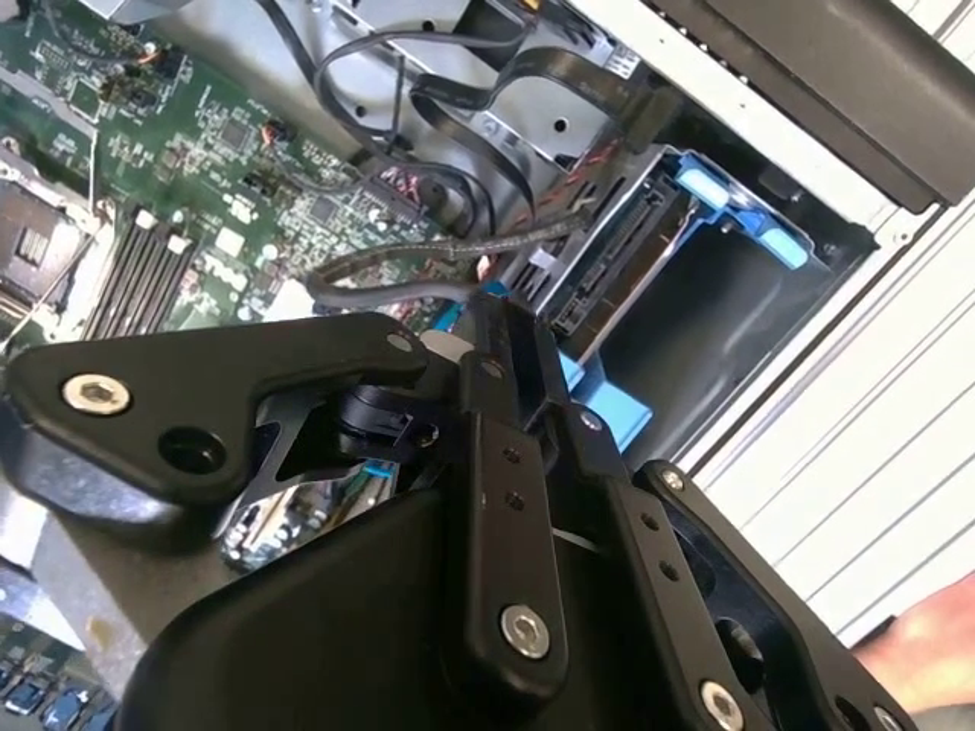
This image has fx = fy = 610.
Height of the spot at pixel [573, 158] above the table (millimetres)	78
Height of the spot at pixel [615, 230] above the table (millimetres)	128
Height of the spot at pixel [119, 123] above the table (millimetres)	0
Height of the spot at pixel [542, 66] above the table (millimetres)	181
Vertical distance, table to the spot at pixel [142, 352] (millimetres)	264
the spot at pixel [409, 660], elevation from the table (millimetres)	288
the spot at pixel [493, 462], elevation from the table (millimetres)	257
